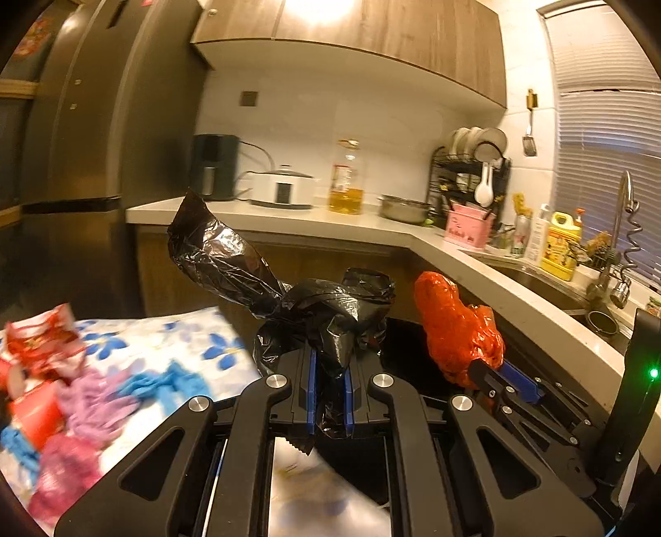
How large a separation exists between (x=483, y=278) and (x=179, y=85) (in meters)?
1.304

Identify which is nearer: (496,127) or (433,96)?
(496,127)

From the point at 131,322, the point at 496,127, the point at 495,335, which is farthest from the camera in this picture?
the point at 496,127

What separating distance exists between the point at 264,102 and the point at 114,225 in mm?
950

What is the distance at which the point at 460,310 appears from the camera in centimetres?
17.2

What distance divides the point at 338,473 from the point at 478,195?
1077 mm

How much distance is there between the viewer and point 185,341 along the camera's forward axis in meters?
0.396

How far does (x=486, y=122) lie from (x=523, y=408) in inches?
60.60

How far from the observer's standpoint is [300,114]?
3.753 feet

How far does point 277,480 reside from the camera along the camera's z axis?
0.191m

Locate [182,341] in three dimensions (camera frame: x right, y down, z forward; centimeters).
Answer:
(-26.3, 12.8, 39.2)

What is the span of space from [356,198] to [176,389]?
1026mm

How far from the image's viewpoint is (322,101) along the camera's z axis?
1134 millimetres

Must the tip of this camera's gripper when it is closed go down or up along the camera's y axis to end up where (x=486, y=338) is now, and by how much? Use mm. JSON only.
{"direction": "down", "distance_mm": 22}

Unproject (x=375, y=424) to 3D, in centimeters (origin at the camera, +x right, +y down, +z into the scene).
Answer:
(1.4, 4.5, 6.5)

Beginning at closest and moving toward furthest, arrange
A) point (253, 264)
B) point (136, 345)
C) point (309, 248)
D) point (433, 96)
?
point (253, 264) < point (136, 345) < point (309, 248) < point (433, 96)

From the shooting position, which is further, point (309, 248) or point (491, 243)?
point (491, 243)

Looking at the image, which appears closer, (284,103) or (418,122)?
(284,103)

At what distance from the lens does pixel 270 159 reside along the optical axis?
1201mm

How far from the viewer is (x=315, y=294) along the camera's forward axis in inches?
4.49

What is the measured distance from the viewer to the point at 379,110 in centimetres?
117.9

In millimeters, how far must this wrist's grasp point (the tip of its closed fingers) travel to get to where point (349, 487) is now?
211

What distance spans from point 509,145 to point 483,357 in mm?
1279

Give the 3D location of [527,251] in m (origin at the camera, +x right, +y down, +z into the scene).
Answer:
(0.777, -0.073, 0.773)

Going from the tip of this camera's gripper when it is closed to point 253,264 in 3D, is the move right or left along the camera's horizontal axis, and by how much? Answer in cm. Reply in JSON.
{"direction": "left", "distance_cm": 4.0}

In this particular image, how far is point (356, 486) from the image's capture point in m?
0.208

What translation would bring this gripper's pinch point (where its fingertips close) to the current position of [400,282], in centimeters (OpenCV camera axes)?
(25.8, 0.9, 75.8)
